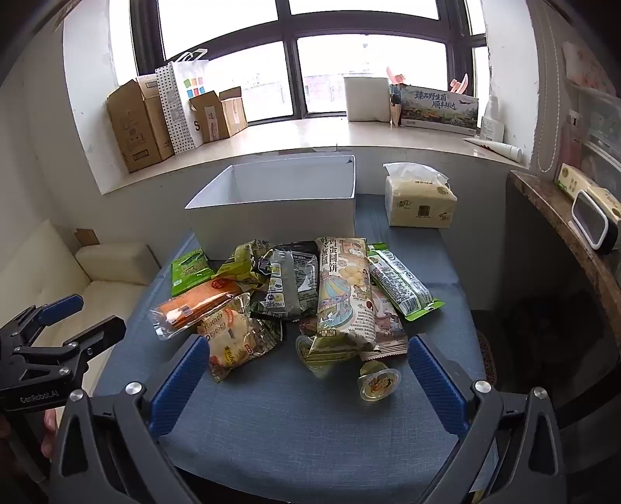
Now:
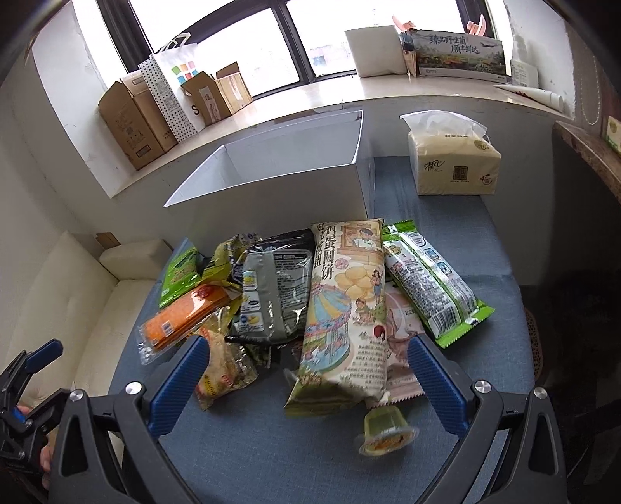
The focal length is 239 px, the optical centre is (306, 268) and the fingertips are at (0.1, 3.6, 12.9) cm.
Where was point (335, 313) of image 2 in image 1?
[341, 292]
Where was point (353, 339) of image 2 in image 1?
[354, 307]
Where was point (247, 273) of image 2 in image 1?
[274, 265]
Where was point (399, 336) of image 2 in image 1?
[379, 315]
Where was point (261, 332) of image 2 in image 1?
[283, 307]
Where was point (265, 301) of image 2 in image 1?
[286, 286]
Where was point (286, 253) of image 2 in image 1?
[299, 255]
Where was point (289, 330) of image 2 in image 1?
[302, 308]
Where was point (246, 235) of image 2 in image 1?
[261, 241]
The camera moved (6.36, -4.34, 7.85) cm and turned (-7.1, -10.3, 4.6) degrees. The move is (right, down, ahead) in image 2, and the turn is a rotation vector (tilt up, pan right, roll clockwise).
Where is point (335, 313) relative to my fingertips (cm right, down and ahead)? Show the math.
Match in image 1: (341, 292)
Lens distortion: small
With the camera's turn undone = (341, 292) rotated by (7.1, 10.3, -4.6) degrees = (387, 258)
Shift in y = 258 − 313 = -55 px
Pixels from centre = 258 − 268 = -10 px
Depth = (focal length × move down − pixels from centre × move ahead) ÷ shift = (239 × (-4.34) − (-10) × 7.85) ÷ (-55) = (-1037.26 − (-78.5)) ÷ (-55) = -958.76 ÷ (-55) = 17.4 cm
Right of the camera = (x − centre x) × depth ÷ focal length = (335 − 306) × 17.4 ÷ 239 = 2.1 cm
Down from the camera = (y − centre y) × depth ÷ focal length = (313 − 268) × 17.4 ÷ 239 = 3.3 cm
Offset = (right, down, depth) − fingertips = (2.1, 3.3, 17.4) − (0.1, 3.6, 12.9) = (2.0, -0.3, 4.5) cm
Between the fingers? no
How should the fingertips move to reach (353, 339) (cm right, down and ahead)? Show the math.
Match in image 1: (354, 307)
Lens distortion: small
With the camera's turn undone = (354, 307) rotated by (7.1, 10.3, -4.6) degrees = (402, 272)
Shift in y = 272 − 339 = -67 px
Pixels from centre = 272 − 268 = 4 px
Depth = (focal length × move down − pixels from centre × move ahead) ÷ shift = (239 × (-4.34) − 4 × 7.85) ÷ (-67) = (-1037.26 − 31.4) ÷ (-67) = -1068.66 ÷ (-67) = 16.0 cm
Right of the camera ≈ 3.3 cm
Down from the camera ≈ 5.0 cm
Offset = (right, down, depth) − fingertips = (3.3, 5.0, 16.0) − (0.1, 3.6, 12.9) = (3.2, 1.4, 3.1) cm
Between the fingers? no
